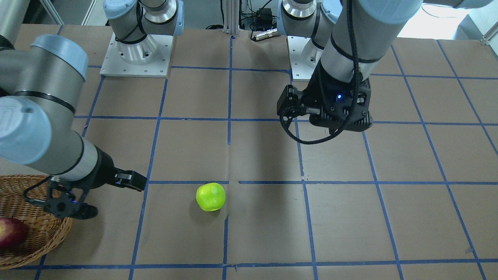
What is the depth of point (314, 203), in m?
0.832
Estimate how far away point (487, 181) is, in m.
0.900
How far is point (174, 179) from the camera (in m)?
0.851
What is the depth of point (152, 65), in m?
1.065
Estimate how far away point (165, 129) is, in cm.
93.6
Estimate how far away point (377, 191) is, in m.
0.861
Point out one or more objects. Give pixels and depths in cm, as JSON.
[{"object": "black power adapter", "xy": [264, 19], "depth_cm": 221.5}, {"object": "aluminium frame post", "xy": [231, 7], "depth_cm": 109.2}, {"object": "silver cylindrical connector", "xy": [269, 33], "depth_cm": 117.3}]
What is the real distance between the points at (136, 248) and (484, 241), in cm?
100.4
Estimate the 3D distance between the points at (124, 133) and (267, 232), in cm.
57.4
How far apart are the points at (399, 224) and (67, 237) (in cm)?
95.1
